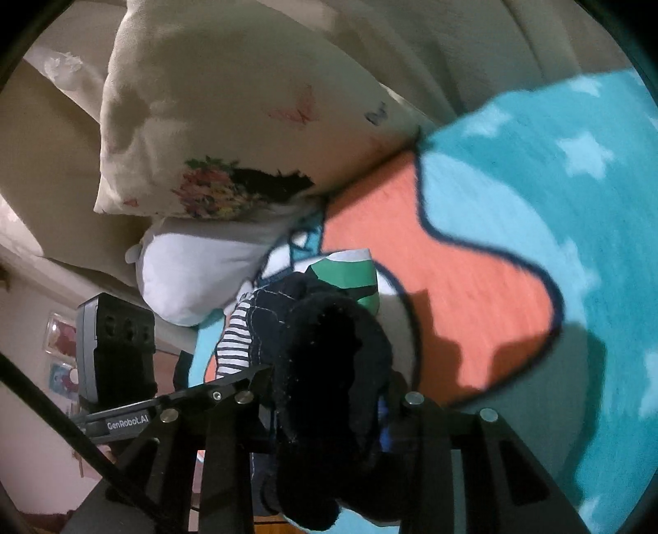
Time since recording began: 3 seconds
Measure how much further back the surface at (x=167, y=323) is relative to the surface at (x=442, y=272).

About 14.4 inches further away.

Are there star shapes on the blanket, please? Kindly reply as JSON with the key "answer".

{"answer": "yes"}

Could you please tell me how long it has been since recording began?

It has been 3 seconds since recording began.

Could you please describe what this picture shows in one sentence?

A black robotic gripper holds a dark, fuzzy item with patterned fabric above a bright cartoon-print blanket, with light-coloured pillows nearby.

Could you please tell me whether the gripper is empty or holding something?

Holding something

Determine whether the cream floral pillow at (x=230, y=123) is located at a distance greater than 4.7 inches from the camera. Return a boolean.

True

